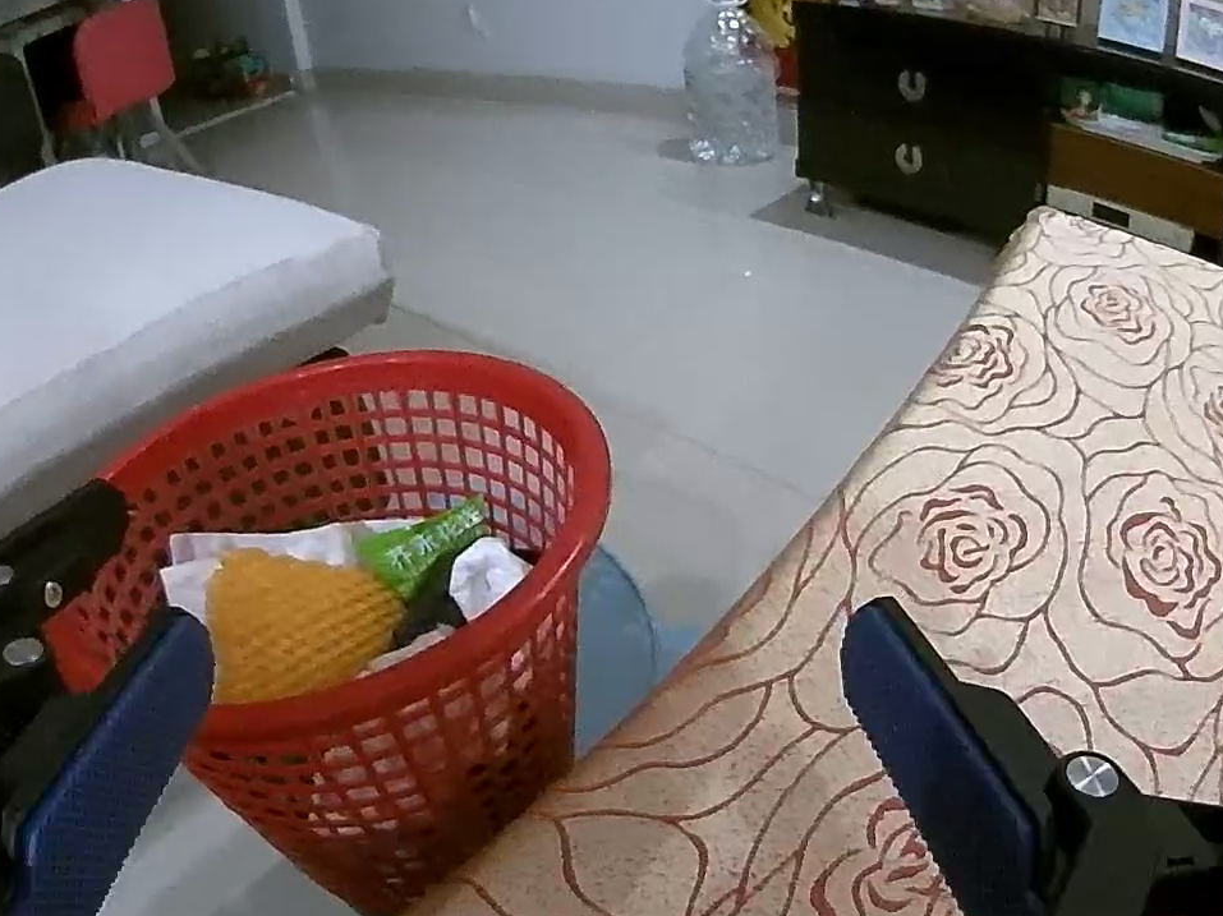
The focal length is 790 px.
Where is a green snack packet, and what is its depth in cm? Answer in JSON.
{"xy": [403, 558], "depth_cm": 31.9}
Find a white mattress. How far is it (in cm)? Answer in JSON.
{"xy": [40, 327], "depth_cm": 51.7}
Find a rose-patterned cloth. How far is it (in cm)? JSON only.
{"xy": [1126, 437], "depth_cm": 31.2}
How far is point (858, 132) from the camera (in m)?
1.329
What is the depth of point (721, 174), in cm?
176.9
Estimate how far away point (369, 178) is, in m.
2.132
